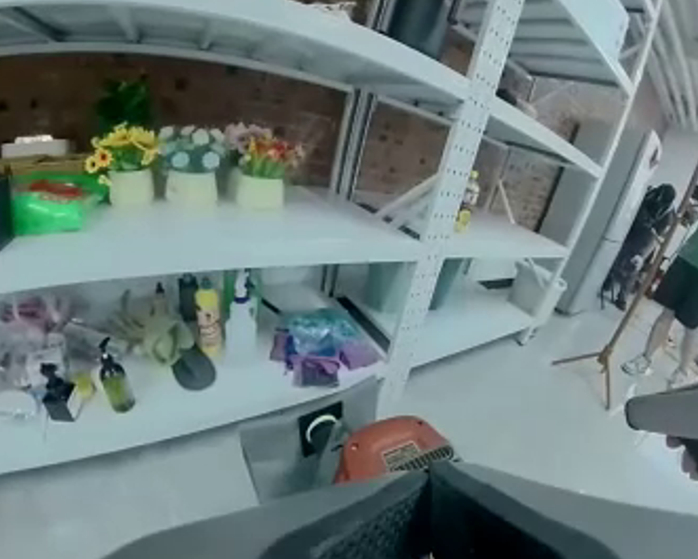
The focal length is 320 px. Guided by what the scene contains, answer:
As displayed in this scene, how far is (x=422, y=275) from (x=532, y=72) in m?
1.441

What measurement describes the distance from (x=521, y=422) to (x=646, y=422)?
112.3 cm

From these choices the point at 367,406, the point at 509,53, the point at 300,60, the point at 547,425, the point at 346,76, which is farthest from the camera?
the point at 509,53

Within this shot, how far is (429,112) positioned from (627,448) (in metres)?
1.760

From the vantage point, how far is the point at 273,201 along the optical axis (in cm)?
85.5

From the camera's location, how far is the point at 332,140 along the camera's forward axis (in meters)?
1.275

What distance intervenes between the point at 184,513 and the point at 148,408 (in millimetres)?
273

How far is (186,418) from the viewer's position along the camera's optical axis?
72.3cm

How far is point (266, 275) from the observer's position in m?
1.340

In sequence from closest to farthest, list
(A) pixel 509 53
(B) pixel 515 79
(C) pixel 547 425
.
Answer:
(C) pixel 547 425 < (A) pixel 509 53 < (B) pixel 515 79

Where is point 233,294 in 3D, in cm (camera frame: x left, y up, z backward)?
(32.5, -3.8, -89.9)

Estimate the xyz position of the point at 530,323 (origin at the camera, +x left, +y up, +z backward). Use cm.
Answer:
(-97.0, -22.8, -151.7)

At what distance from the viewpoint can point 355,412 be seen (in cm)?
58.7

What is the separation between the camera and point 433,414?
1073 millimetres

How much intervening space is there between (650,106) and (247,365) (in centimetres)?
460.5

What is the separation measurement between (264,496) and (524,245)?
119.3 centimetres

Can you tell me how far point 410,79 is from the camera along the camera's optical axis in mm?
644

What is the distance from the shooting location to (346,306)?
56.50 inches

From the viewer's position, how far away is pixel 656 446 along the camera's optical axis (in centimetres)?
93.6

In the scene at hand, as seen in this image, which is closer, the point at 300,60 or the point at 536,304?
the point at 300,60

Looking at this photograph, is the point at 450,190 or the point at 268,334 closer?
the point at 450,190

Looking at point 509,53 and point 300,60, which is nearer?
point 300,60

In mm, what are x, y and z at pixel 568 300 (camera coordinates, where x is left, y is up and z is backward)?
(-1645, -131, -2039)
